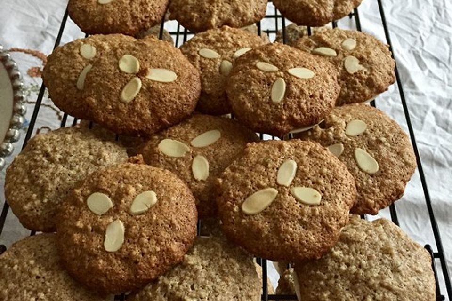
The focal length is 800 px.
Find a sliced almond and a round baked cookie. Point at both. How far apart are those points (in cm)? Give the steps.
Sliced almond: pixel (259, 201), depth ≈ 41.8 cm
Round baked cookie: pixel (285, 200), depth ≈ 41.7 cm
Difference across the image ≈ 1.4 cm
Depth difference = 41.8 - 41.7 = 0.1 cm
Total distance = √(difference across the image² + depth difference²) = √(1.4² + 0.1²) = 1.4 cm
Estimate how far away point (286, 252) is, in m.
0.411
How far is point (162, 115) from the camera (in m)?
0.460
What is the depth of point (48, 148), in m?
0.454
